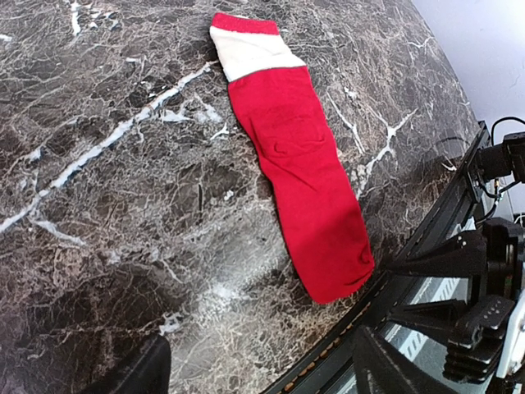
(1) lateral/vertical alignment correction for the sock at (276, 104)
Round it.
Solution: 1 cm to the right, 6 cm up
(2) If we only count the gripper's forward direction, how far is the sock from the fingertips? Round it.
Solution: approximately 16 cm
